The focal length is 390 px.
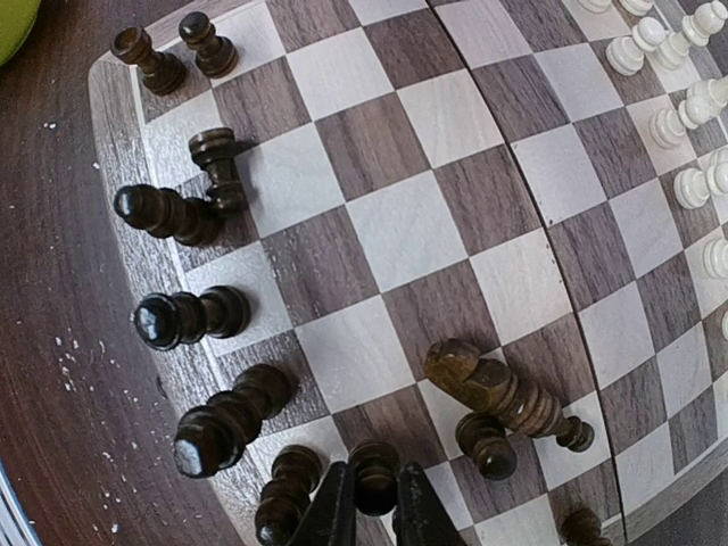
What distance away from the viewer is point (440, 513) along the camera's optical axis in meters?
0.066

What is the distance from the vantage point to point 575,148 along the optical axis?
0.120 meters

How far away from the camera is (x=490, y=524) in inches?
4.55

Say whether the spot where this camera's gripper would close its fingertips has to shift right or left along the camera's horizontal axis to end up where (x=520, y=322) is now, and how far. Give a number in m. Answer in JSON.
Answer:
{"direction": "right", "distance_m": 0.047}

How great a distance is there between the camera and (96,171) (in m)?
0.150

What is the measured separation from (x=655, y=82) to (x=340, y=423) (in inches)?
7.30

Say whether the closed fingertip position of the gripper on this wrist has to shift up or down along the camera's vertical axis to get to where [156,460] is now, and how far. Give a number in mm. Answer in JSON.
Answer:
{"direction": "down", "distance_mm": 33}

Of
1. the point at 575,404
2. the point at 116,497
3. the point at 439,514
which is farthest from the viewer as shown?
the point at 116,497

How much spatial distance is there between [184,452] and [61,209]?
15.8 centimetres

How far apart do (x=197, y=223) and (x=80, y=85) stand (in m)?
0.142

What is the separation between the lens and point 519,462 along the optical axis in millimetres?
116

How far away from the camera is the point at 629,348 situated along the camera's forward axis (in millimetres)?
117

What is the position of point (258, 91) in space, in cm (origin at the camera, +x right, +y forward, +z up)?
(-3.9, 12.3, 6.3)

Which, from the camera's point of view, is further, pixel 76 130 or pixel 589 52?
pixel 76 130

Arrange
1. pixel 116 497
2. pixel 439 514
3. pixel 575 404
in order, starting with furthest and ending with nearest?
pixel 116 497 > pixel 575 404 > pixel 439 514

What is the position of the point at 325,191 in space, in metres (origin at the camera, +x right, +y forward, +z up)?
(-0.014, 0.121, 0.025)

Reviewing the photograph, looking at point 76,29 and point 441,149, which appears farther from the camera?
point 76,29

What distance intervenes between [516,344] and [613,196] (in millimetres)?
65

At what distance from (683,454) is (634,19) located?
0.194 m

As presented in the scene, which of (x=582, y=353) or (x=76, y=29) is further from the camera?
(x=76, y=29)

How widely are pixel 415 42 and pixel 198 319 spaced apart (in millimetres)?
115

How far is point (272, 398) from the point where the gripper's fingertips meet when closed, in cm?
3.8

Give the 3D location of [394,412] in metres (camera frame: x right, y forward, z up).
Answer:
(0.008, 0.118, -0.046)

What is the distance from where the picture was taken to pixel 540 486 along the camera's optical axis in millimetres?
116

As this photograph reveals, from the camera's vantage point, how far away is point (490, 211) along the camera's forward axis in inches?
4.70

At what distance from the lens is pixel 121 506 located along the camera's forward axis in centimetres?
14.4

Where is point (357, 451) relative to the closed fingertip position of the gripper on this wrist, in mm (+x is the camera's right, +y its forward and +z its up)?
(-5, 8, 4)
